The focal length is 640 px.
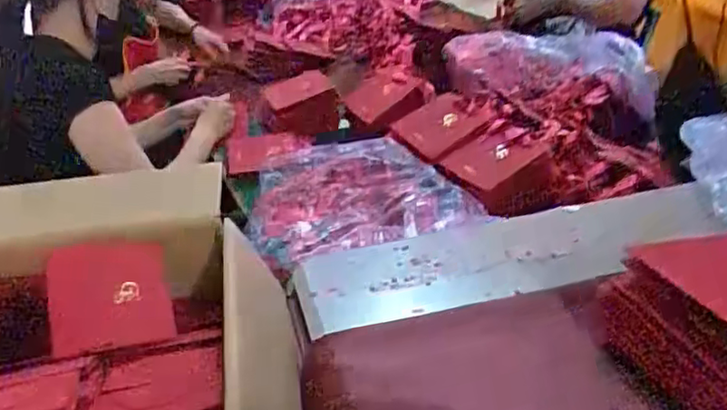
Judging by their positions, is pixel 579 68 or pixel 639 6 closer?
pixel 579 68

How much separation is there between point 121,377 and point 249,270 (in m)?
0.23

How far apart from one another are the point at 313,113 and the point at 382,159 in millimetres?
325

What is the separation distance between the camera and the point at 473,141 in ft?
3.62

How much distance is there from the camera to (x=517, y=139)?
43.19 inches

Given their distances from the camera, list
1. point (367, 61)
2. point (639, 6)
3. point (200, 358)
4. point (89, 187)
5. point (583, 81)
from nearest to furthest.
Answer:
point (200, 358) < point (89, 187) < point (583, 81) < point (367, 61) < point (639, 6)

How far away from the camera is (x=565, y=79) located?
1.35 m

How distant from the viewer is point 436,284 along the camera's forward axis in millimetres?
570

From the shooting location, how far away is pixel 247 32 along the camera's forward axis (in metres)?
2.06

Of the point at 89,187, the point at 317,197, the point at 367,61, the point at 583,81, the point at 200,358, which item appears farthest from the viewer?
the point at 367,61

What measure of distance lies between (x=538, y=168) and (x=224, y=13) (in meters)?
1.35

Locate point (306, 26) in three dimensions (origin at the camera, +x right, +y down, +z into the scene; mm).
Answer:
(-172, -542, 1957)

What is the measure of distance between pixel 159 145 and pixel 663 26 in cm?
142.6

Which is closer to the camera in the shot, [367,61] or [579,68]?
[579,68]

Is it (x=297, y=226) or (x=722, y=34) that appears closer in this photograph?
(x=297, y=226)

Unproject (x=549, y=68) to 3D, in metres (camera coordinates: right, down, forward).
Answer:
(0.406, -0.298, 1.402)

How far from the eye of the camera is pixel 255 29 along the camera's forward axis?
6.537 feet

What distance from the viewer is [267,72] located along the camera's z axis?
1869 millimetres

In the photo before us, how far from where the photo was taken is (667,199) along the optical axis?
0.65 meters

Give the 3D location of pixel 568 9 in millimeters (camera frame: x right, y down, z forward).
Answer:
(620, -590, 1941)

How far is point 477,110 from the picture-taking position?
1.19 metres

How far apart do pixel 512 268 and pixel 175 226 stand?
49.3cm

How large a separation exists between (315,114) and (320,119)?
1.5 centimetres
